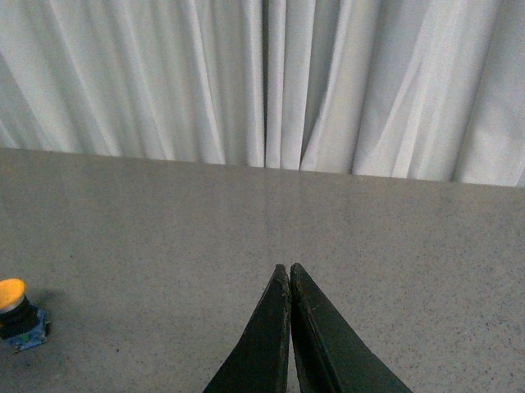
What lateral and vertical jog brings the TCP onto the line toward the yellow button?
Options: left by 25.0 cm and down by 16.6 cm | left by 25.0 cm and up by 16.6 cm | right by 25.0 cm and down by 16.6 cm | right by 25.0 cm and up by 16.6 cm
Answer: left by 25.0 cm and down by 16.6 cm
